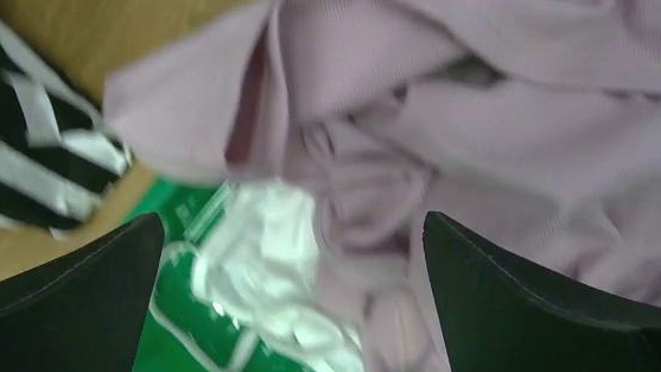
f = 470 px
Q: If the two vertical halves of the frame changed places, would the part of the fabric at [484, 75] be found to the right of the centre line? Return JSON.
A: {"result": "no"}
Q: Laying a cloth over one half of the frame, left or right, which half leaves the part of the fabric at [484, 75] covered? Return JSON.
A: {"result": "right"}
